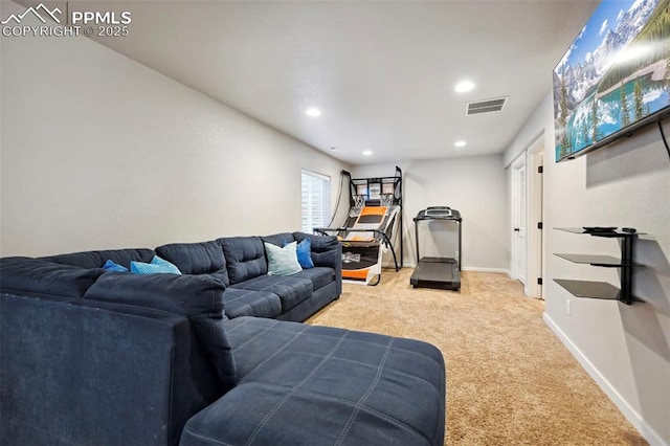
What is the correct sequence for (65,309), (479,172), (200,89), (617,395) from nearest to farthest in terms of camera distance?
(65,309) < (617,395) < (200,89) < (479,172)

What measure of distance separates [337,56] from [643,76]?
182cm

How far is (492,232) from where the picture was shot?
582 centimetres

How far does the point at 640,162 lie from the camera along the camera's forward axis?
4.83ft

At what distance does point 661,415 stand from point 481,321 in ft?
5.59

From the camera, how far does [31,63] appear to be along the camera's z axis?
1746 millimetres

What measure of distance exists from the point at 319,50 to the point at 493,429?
8.89 ft

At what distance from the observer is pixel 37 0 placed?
1.69 m

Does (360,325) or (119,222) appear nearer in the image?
(119,222)

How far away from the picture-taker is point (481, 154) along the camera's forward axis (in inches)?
227

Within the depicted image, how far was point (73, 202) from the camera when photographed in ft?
6.35

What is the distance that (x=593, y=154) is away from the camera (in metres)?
1.96

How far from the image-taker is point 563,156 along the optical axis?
7.02 feet

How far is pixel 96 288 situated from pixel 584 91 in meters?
2.77

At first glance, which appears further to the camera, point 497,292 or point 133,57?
point 497,292

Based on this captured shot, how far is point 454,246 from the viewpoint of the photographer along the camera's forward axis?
610 centimetres

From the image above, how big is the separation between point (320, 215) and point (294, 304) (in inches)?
130

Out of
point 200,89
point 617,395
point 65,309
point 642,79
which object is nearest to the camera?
point 65,309

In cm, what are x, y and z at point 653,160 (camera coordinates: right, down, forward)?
(157, -31, 138)

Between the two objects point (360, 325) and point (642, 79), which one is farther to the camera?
point (360, 325)

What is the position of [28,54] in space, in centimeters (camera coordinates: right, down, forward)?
(-190, -104, 173)

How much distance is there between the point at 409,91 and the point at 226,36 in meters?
1.79

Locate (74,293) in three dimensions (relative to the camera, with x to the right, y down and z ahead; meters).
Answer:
(-0.99, 0.27, 1.06)
